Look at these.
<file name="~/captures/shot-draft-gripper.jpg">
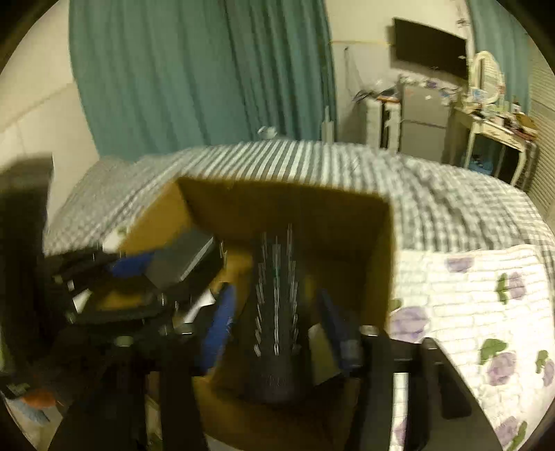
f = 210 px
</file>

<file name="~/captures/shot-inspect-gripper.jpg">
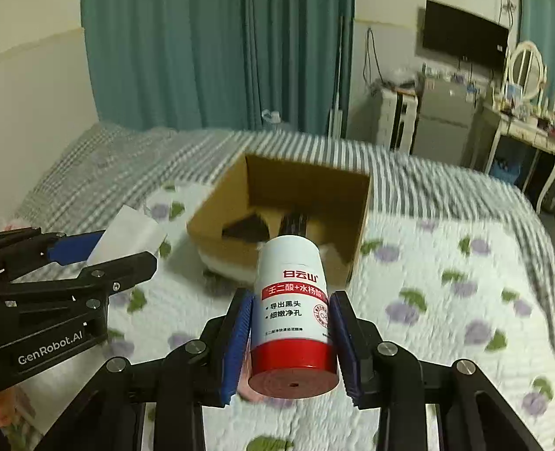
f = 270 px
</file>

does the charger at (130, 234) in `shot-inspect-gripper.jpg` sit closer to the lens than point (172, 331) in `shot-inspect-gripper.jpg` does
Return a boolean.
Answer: true
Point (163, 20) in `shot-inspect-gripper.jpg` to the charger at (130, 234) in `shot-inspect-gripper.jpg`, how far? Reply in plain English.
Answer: It comes to 61.1in.
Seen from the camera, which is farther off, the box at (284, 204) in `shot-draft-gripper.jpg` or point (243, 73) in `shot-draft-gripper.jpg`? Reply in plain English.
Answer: Looks like point (243, 73) in `shot-draft-gripper.jpg`.
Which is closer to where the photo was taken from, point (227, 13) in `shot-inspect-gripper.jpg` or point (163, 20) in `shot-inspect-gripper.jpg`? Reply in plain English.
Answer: Should be point (163, 20) in `shot-inspect-gripper.jpg`.
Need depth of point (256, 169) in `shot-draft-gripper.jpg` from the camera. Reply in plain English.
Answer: It's 14.6in away.
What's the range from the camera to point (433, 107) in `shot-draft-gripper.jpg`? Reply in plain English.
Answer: I'd estimate 42.3in.
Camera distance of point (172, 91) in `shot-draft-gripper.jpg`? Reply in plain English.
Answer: It's about 41.2in away.
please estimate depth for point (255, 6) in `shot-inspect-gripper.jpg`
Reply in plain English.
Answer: 69.3in, roughly.
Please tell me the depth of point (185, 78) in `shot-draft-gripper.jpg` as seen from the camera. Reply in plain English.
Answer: The camera is 43.3in from point (185, 78) in `shot-draft-gripper.jpg`.
